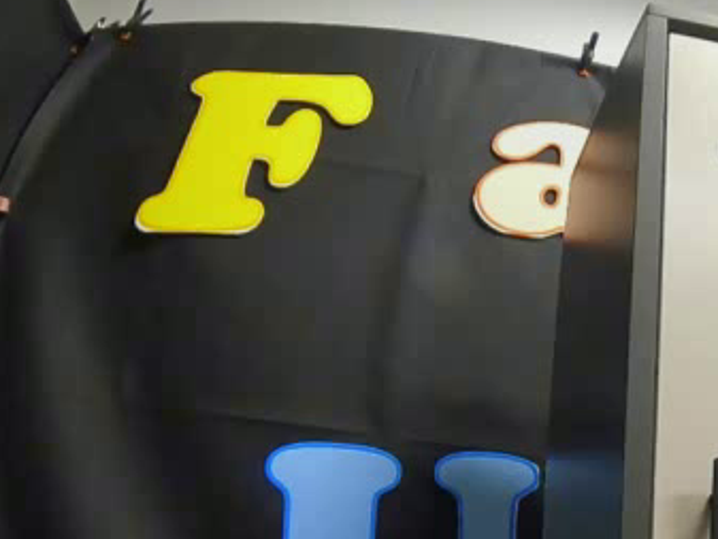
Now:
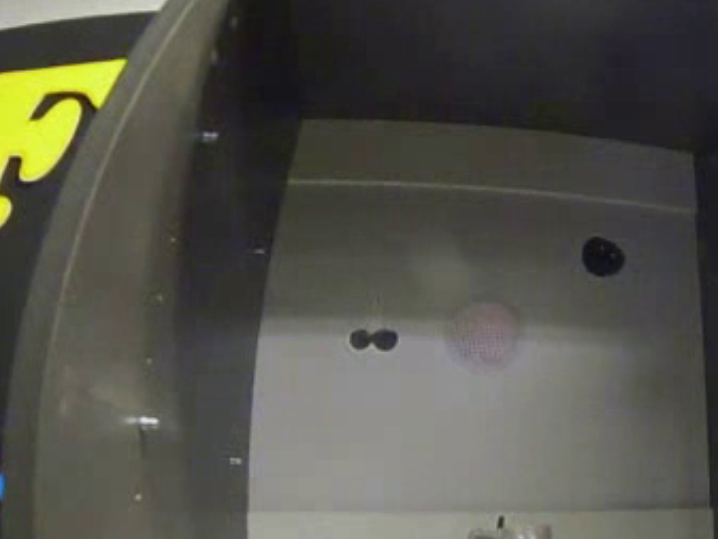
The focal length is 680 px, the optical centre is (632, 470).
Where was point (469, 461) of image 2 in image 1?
out of view
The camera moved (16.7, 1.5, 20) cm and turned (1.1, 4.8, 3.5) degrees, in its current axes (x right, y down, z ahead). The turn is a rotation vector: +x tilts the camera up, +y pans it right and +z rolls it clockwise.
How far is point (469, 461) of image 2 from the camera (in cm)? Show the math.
In image 1: out of view, so can't triangulate
Depth by eye ≈ 49.7 cm
